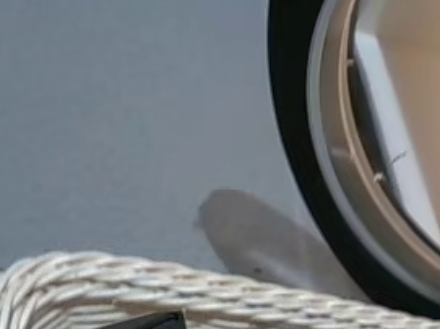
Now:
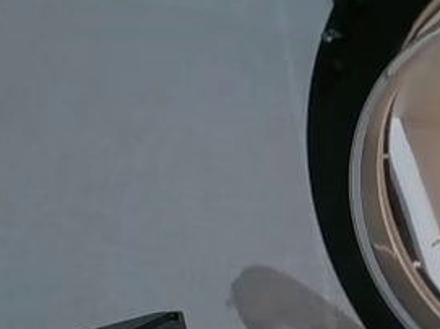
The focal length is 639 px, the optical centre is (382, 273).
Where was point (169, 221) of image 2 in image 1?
[132, 141]
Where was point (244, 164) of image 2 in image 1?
[211, 82]
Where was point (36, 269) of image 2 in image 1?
out of view
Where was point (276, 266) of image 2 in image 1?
[245, 189]
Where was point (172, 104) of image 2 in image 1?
[134, 17]
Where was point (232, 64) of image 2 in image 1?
out of view
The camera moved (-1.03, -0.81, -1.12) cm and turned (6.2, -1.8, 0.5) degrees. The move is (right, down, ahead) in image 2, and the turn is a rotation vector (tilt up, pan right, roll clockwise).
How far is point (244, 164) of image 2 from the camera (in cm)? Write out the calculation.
In image 1: (211, 82)
Lens distortion: small
Without the rotation = (211, 82) rotated by (-6.2, 1.8, -0.5) degrees = (235, 158)
Parallax in x = 235 - 244 = -9 px, too small to triangulate
Depth ≈ 93.5 cm
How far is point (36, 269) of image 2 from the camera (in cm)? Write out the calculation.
In image 1: out of view, so can't triangulate
Depth ≈ 68.4 cm
